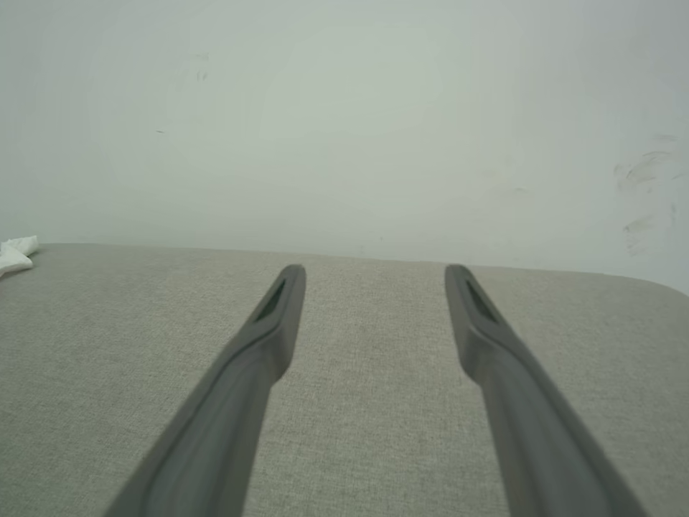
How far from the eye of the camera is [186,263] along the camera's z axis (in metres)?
0.506

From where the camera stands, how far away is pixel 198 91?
2.071 ft

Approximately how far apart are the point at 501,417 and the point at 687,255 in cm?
75.7

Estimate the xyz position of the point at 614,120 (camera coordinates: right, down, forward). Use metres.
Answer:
(0.422, -0.217, 0.505)

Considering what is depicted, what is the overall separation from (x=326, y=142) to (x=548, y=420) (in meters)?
0.611

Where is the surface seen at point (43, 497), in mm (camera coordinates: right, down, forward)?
(-188, 149, 221)

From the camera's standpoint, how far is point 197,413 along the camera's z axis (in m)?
0.067

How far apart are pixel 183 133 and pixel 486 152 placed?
1.802ft

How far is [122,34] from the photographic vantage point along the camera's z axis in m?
0.619

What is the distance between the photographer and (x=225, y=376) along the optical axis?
74 mm

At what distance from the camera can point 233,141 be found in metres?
0.655

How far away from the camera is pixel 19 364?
322 mm

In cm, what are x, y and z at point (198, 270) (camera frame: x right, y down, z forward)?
(-19.4, 1.5, 48.2)

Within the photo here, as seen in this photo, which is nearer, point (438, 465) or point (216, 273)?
point (438, 465)

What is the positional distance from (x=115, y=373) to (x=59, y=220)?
713 mm

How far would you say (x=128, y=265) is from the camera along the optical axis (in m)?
0.510

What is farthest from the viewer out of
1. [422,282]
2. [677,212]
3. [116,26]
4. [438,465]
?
[116,26]

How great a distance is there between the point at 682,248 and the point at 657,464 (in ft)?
1.770

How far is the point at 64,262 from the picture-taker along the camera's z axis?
533mm

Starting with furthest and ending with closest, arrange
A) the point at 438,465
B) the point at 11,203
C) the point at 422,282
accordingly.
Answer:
1. the point at 11,203
2. the point at 422,282
3. the point at 438,465

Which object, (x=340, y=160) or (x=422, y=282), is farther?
(x=340, y=160)

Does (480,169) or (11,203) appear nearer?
(480,169)

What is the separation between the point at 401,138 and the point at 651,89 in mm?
386
